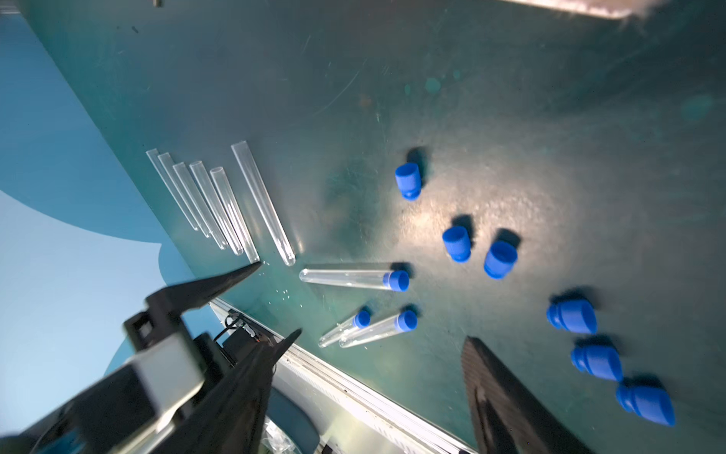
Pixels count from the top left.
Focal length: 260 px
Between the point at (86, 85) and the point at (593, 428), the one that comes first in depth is the point at (593, 428).
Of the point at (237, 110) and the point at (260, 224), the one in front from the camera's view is the point at (237, 110).
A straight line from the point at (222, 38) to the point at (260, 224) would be 19.5 centimetres long.
